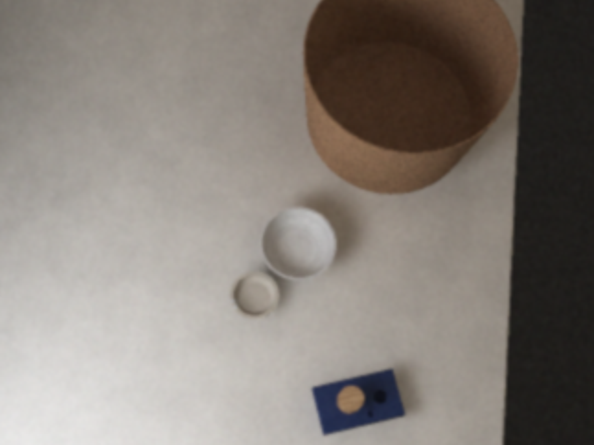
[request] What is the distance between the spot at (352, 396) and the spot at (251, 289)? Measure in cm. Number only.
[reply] 17.7
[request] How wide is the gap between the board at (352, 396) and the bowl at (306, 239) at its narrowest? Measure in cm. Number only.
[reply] 12.2
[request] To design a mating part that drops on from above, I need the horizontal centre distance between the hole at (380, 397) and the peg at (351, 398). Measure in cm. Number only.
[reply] 3.6
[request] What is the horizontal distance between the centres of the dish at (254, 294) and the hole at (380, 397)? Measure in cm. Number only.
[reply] 18.6
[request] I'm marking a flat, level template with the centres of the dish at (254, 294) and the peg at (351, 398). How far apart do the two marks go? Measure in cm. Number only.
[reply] 16.4
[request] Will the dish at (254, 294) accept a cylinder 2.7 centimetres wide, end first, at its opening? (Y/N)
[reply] Y.
